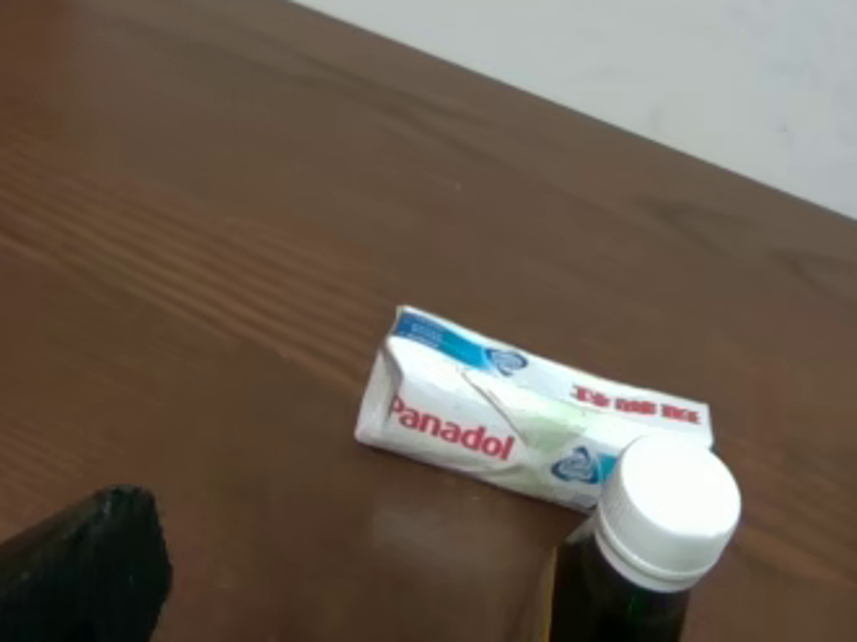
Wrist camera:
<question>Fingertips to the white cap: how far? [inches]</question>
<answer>roughly 3.8 inches</answer>
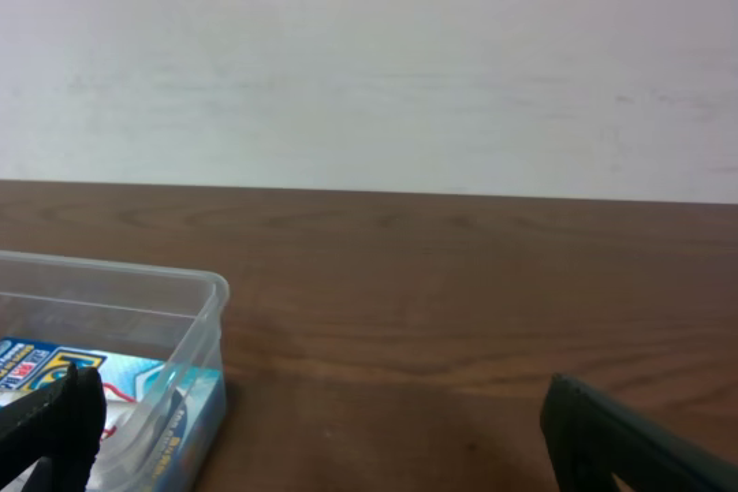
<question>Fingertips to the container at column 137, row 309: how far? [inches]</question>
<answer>roughly 9.4 inches</answer>
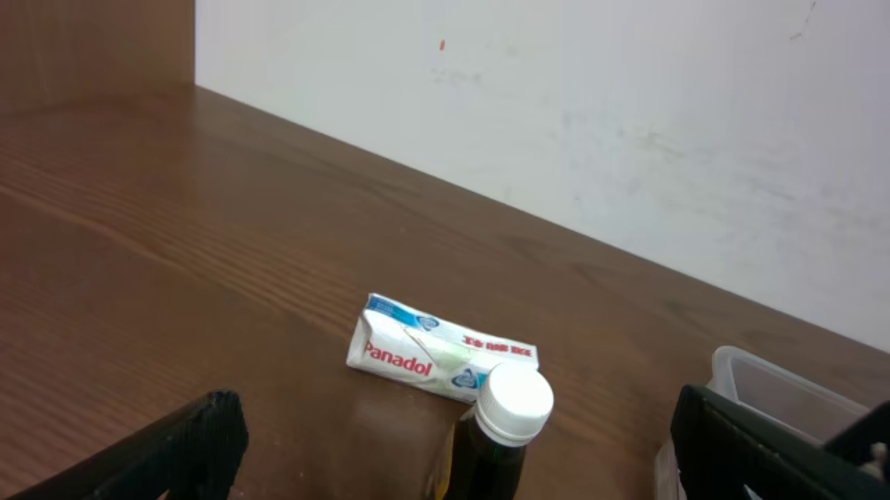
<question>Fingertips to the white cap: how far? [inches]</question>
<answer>roughly 3.8 inches</answer>
